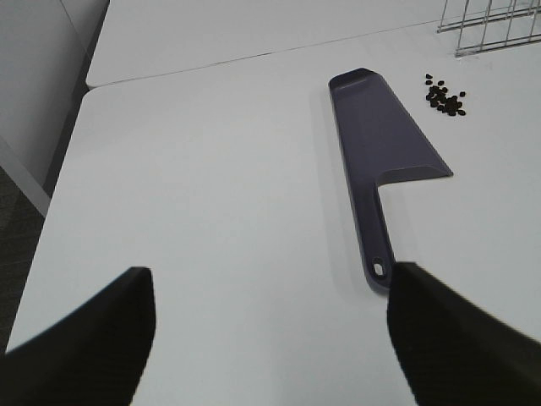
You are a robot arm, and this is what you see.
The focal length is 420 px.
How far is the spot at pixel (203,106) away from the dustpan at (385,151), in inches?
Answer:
11 in
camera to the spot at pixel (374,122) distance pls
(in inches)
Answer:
21 in
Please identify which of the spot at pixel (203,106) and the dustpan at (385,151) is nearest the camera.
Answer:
the dustpan at (385,151)
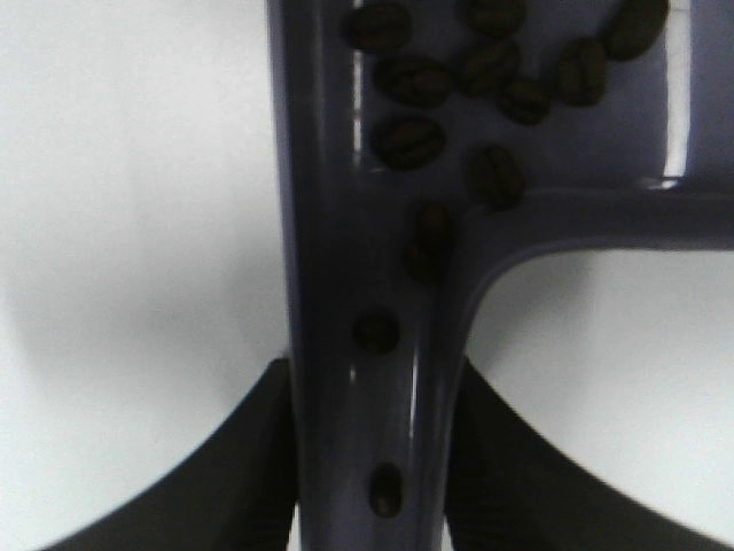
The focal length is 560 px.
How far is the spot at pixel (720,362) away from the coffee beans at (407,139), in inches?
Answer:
3 in
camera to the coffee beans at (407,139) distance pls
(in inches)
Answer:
4 in
